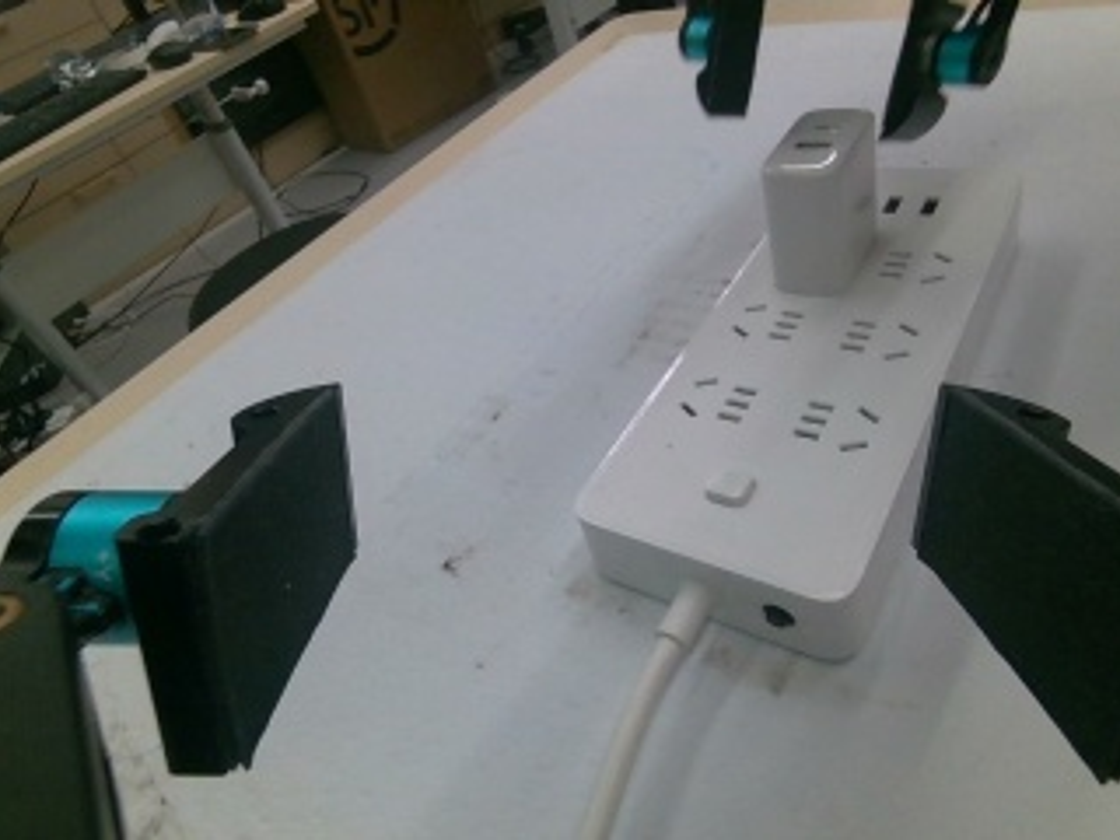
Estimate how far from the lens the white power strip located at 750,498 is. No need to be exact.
9 inches.
